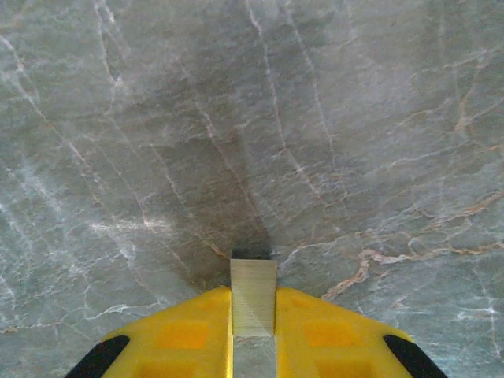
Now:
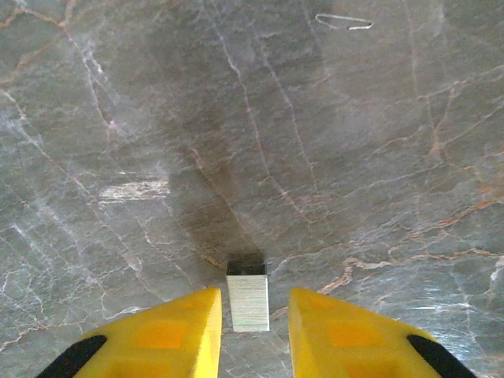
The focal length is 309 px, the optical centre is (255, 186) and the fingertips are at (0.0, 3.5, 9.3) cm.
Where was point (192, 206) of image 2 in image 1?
[198, 182]
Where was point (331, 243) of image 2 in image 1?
[347, 231]
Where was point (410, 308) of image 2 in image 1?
[430, 313]
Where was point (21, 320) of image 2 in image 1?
out of view
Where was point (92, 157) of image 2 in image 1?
[92, 119]
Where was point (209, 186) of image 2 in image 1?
[218, 158]
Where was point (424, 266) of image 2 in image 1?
[447, 262]
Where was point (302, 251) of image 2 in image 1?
[315, 240]
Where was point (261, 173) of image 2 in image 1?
[276, 145]
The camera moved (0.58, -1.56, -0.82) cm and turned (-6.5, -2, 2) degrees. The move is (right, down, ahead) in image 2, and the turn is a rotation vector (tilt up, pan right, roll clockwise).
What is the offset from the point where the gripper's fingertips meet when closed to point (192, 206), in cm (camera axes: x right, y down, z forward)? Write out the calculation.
Match in image 1: (198, 182)
Lens distortion: small
Without the rotation = (198, 182) rotated by (6.5, 2, -2) degrees = (208, 149)
Disparity in y = 149 - 206 = -57 px
Pixels from centre = 149 - 186 = -37 px
Depth = (focal length · move down - pixels from centre · move ahead) / disparity = (309 · (-1.56) - (-37) · (-0.82)) / (-57) = (-482.04 - 30.34) / (-57) = -512.38 / (-57) = 9.0 cm
Right of the camera = (x - centre x) · depth / focal length = (192 - 255) · 9.0 / 309 = -1.8 cm
Down from the camera = (y - centre y) · depth / focal length = (206 - 186) · 9.0 / 309 = 0.6 cm
From the fingertips = (right, down, depth) - fingertips = (-1.8, 0.6, 9.0) - (0.0, 3.5, 9.3) = (-1.8, -2.9, -0.3) cm
Is that point where the fingertips would close? no
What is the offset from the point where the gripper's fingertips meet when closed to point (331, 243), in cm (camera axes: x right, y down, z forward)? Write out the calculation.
Match in image 1: (347, 231)
Lens distortion: small
Without the rotation = (347, 231) rotated by (6.5, 2, -2) degrees = (359, 193)
Disparity in y = 193 - 243 = -50 px
Pixels from centre = 193 - 186 = 7 px
Depth = (focal length · move down - pixels from centre · move ahead) / disparity = (309 · (-1.56) - 7 · (-0.82)) / (-50) = (-482.04 - (-5.74)) / (-50) = -476.3 / (-50) = 9.5 cm
Right of the camera = (x - centre x) · depth / focal length = (331 - 255) · 9.5 / 309 = 2.3 cm
Down from the camera = (y - centre y) · depth / focal length = (243 - 186) · 9.5 / 309 = 1.8 cm
From the fingertips = (right, down, depth) - fingertips = (2.3, 1.8, 9.5) - (0.0, 3.5, 9.3) = (2.3, -1.7, 0.2) cm
Is that point where the fingertips would close? maybe
